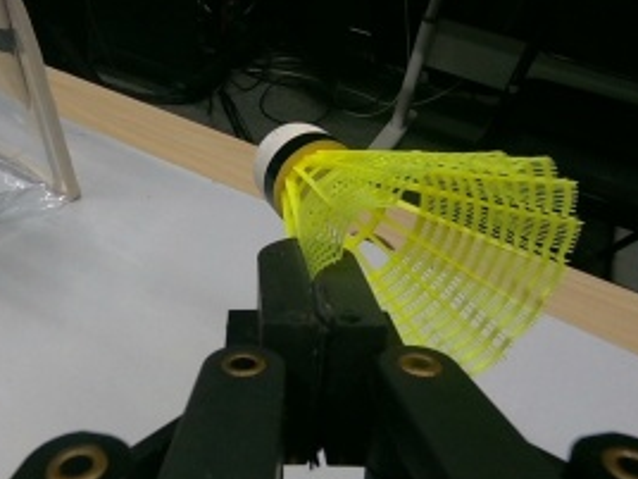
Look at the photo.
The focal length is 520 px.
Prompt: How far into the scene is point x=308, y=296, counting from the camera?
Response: 8.8 cm from the camera.

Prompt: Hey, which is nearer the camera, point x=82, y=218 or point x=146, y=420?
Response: Point x=146, y=420, by the look of it.

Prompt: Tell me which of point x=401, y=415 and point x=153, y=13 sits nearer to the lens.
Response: It looks like point x=401, y=415 is nearer.

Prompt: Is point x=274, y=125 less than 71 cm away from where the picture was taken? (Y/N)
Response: N

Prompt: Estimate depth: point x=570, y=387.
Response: It's about 35.7 cm away.

